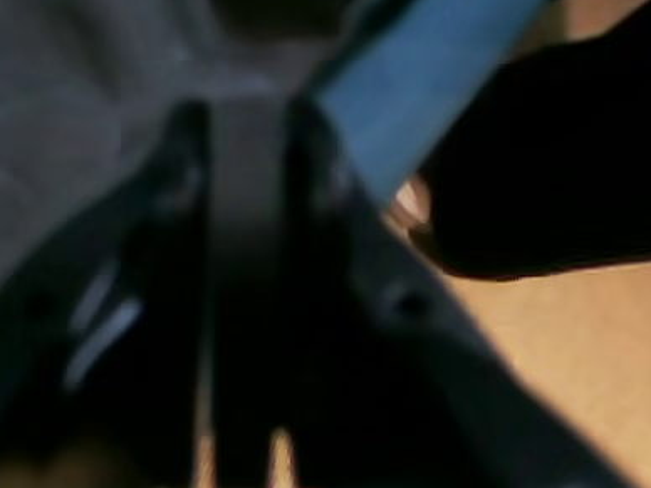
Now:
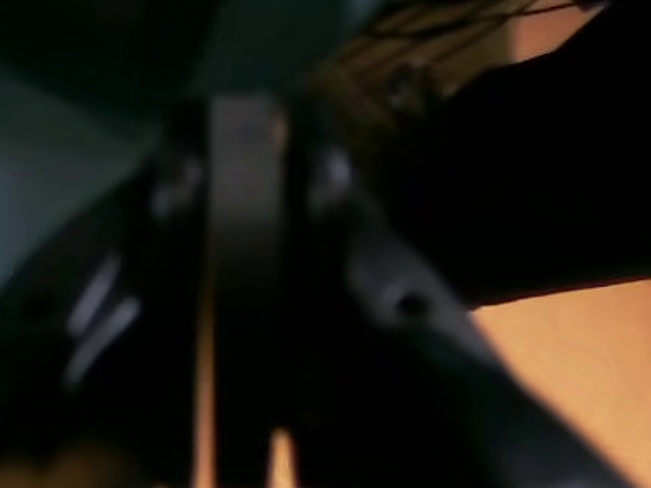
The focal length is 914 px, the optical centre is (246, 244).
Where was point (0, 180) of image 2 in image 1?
hidden
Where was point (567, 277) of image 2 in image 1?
[619, 257]
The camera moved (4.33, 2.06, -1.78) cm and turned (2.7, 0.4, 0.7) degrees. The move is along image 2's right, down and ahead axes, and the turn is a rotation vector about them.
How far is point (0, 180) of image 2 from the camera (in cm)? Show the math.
Same point in image 1: hidden, so can't triangulate
Depth: about 22.8 cm
